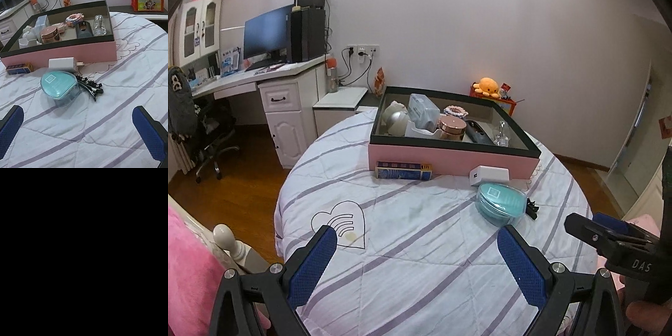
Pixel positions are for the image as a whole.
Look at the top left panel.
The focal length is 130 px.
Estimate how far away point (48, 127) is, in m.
0.185
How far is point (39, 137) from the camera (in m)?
0.175
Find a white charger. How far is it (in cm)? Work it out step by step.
Position in the image: (62, 64)
Opposite edges: (48, 65), (82, 65)
Apparent span = 82 - 48 = 34 px
True span ≈ 6.5 cm
Depth = focal length × true span / apparent span = 130 × 6.5 / 34 = 24.9 cm
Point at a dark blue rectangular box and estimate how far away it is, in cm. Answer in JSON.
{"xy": [19, 69], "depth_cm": 29.4}
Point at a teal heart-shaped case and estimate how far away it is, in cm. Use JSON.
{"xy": [59, 87], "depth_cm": 20.3}
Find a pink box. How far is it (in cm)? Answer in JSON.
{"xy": [58, 52], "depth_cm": 25.9}
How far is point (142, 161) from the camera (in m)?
0.116
